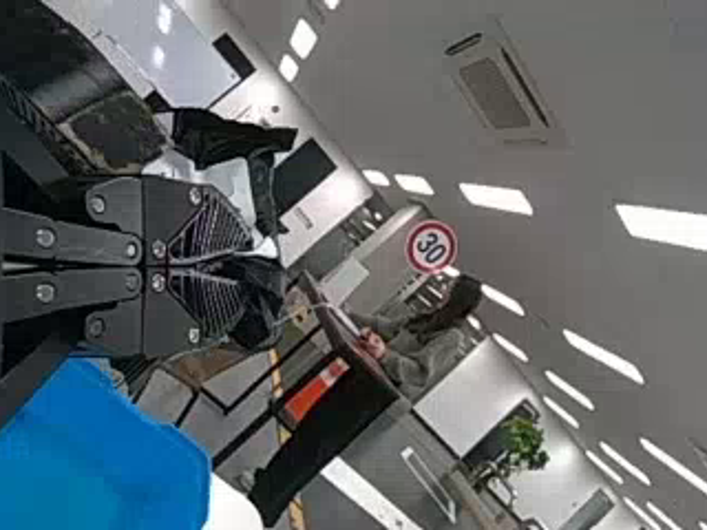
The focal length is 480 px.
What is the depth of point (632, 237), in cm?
320.3
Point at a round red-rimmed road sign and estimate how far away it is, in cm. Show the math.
Position in the image: (431, 246)
Edges: (430, 219), (430, 272)
Size in pixels = 272 − 219 = 53 px
True size ≈ 46.1 cm
Distance = focal length × true size ÷ size in pixels = 480 × 46.1 ÷ 53 = 417.5 cm
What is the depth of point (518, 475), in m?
7.453
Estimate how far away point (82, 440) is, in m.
0.545
